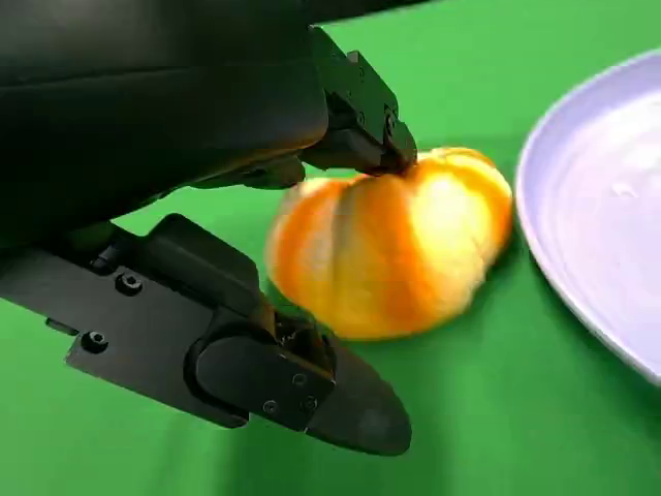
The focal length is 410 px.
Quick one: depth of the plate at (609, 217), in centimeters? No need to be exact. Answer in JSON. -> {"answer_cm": 16}
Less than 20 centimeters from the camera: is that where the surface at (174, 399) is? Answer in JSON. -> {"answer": true}
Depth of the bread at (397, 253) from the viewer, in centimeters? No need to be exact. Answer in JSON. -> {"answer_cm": 14}
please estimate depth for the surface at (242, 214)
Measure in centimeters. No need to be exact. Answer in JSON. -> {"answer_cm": 25}
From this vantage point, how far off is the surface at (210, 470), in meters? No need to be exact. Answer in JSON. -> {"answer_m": 0.15}
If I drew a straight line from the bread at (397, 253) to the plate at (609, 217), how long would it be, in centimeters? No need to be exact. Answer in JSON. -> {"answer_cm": 9}
